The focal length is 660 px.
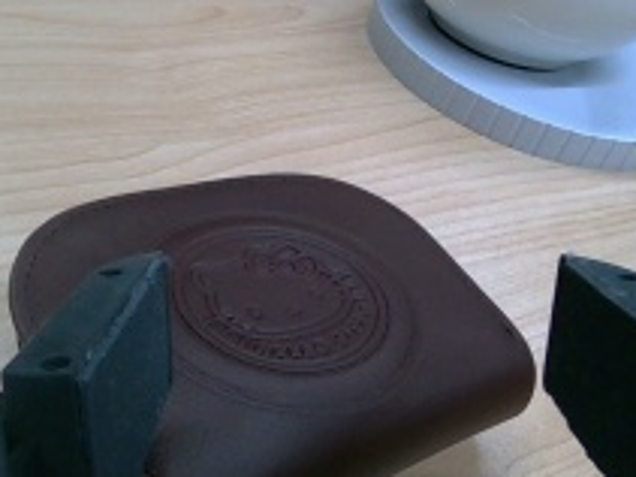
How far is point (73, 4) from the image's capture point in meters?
0.277

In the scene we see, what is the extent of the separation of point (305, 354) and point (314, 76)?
174mm

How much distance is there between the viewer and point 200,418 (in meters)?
0.118

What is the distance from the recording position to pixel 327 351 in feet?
0.448

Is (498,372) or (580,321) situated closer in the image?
(580,321)

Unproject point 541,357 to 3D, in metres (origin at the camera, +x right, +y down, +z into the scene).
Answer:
(0.067, 0.036, 0.196)

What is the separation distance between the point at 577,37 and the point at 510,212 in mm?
87

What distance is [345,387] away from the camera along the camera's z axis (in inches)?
5.16

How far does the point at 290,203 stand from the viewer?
0.568ft

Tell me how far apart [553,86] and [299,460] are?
0.239 meters

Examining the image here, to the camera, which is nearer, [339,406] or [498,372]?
[339,406]

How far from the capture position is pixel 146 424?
3.50 inches

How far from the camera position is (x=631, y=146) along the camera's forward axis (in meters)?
0.281

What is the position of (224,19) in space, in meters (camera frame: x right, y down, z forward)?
(-0.043, -0.099, 0.299)

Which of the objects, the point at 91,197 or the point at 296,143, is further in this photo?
the point at 296,143

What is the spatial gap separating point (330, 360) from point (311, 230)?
42mm

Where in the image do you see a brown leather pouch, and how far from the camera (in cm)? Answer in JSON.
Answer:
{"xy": [293, 339], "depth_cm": 13.7}

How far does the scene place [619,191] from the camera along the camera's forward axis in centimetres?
27.5
